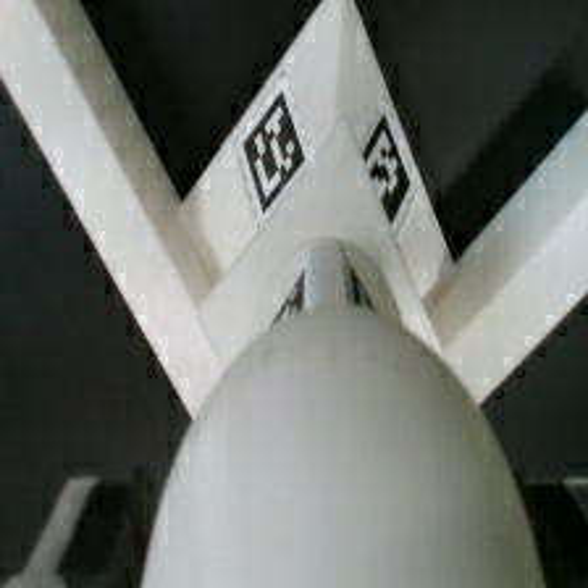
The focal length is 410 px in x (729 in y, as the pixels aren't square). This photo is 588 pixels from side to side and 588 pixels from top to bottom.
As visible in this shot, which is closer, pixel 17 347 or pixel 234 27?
pixel 234 27

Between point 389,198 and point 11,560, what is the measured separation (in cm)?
23.1

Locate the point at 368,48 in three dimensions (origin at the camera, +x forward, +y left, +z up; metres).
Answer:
(0.162, -0.028, 0.053)

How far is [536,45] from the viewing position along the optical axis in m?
0.170

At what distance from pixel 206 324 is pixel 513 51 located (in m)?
0.138

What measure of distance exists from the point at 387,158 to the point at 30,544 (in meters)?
0.221

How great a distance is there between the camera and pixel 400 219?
16.9 centimetres

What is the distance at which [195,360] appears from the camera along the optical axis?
0.536 ft

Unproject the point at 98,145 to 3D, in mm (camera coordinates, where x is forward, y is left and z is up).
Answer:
(147, 71, 29)

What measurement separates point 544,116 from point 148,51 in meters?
0.166

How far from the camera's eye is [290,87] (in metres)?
0.163

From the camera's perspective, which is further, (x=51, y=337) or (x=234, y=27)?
(x=51, y=337)

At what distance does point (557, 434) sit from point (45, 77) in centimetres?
24.2

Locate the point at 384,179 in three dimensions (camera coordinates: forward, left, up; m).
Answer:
(0.165, -0.034, 0.025)

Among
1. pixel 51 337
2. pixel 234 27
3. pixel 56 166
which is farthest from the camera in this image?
pixel 51 337

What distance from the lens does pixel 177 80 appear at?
17.3cm

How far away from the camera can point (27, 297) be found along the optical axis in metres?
0.196

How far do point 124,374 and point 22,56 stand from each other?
0.093 metres

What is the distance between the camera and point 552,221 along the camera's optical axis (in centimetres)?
15.9

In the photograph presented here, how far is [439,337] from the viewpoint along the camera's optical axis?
0.173 metres

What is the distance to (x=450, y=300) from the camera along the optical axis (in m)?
0.180

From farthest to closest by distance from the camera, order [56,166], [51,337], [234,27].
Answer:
1. [51,337]
2. [234,27]
3. [56,166]

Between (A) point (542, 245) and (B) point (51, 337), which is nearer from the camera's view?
(A) point (542, 245)
